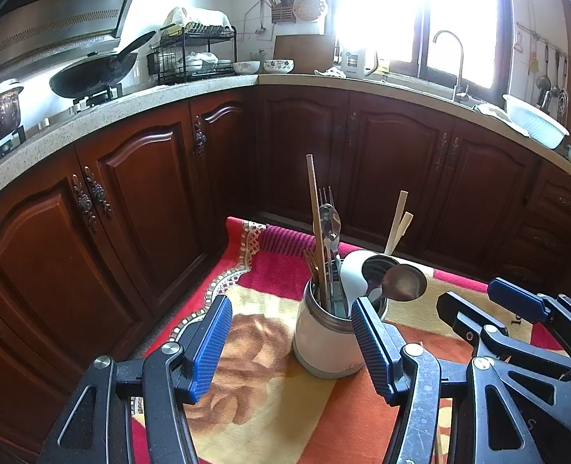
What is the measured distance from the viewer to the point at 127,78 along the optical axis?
2.723ft

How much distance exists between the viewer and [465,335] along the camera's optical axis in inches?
3.77

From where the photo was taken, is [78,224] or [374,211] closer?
[78,224]

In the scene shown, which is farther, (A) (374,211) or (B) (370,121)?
(A) (374,211)

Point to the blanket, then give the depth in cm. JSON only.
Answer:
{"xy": [262, 417], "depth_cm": 22.7}

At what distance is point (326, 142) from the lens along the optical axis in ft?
3.18

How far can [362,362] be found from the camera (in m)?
0.26

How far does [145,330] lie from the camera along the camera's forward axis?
2.435 ft

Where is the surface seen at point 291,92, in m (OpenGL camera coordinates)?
(0.023, 0.571, -0.898)

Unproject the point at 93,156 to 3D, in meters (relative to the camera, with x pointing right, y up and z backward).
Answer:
(-0.462, 0.189, -0.443)

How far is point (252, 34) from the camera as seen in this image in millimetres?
1246

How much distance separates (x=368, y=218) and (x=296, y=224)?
0.38 meters

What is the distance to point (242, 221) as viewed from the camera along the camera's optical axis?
44.6cm

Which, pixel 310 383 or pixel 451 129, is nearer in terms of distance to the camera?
pixel 310 383

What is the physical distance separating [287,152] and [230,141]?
0.27m

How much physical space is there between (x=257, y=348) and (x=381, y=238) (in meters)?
0.96

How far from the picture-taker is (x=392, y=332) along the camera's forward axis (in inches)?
3.37

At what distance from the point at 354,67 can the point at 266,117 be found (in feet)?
1.82
